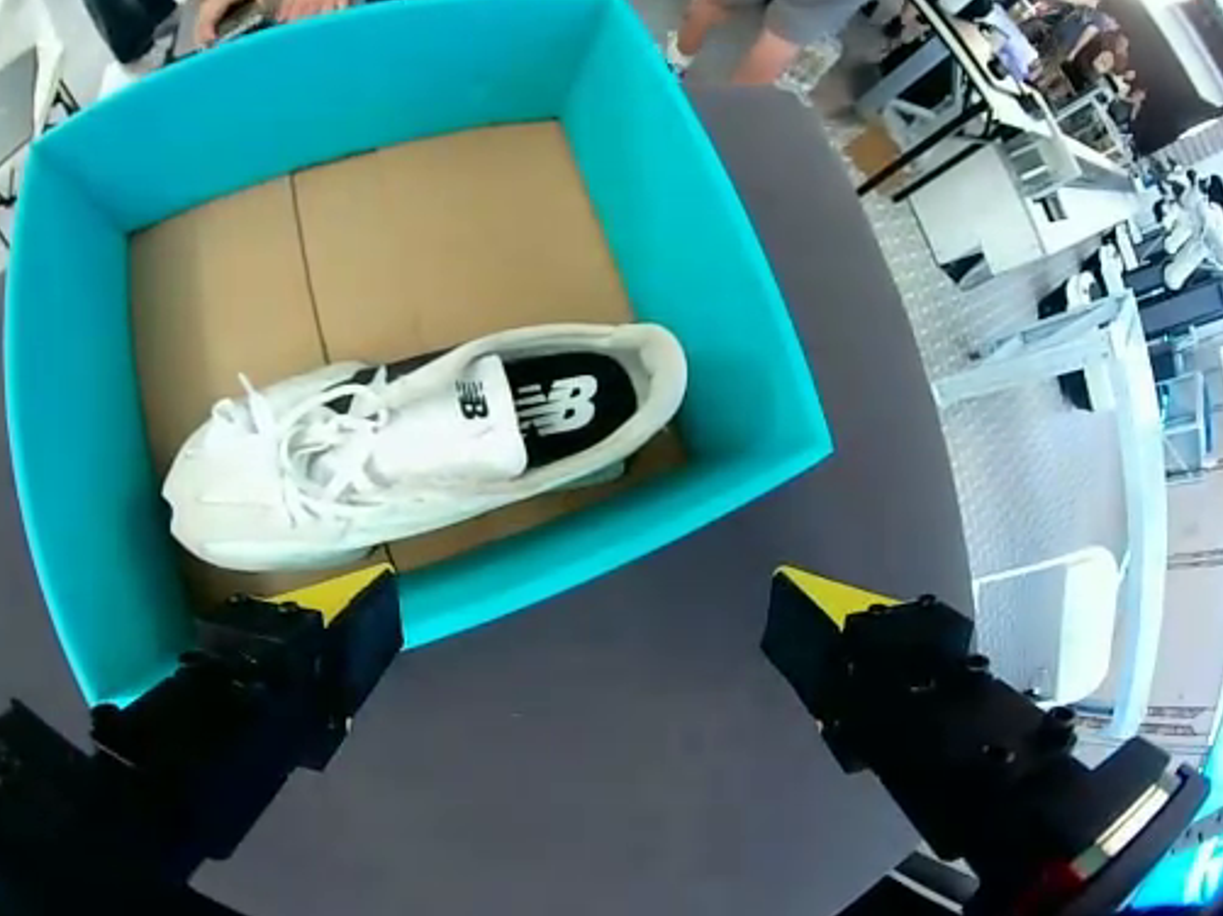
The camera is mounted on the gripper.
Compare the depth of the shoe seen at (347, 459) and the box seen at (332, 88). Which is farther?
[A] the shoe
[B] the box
B
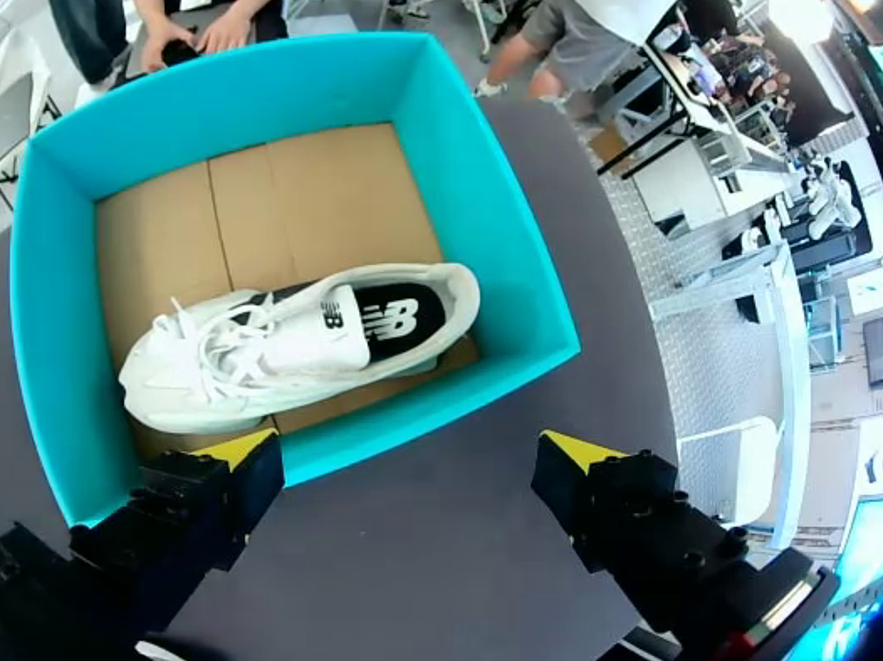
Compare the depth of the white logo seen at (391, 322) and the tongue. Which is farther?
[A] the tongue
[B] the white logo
B
